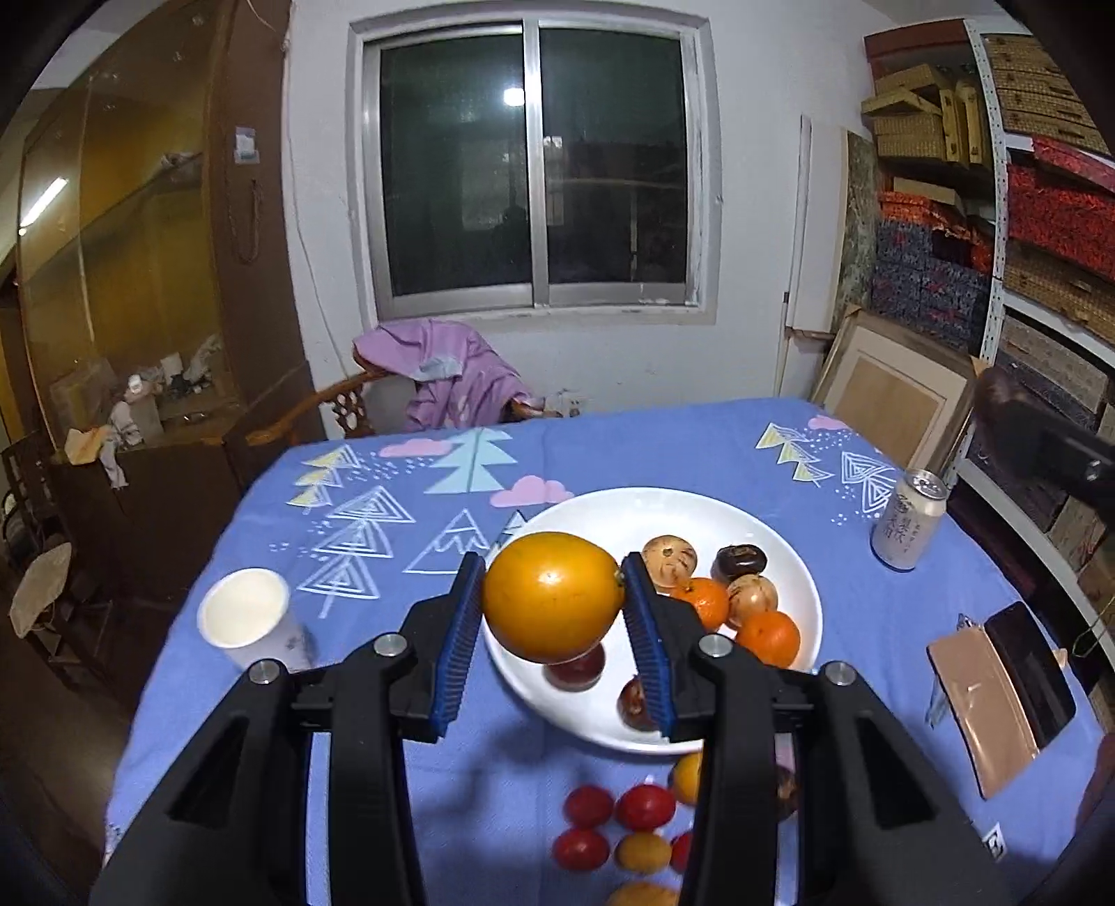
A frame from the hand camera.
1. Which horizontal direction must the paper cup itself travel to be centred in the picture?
right
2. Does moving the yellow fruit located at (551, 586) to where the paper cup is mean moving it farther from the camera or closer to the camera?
farther
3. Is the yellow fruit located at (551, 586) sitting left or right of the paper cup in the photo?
right
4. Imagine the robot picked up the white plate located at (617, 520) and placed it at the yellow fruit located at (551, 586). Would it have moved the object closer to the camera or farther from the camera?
closer
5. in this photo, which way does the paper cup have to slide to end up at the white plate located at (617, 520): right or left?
right
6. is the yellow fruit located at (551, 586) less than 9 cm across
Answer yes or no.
yes
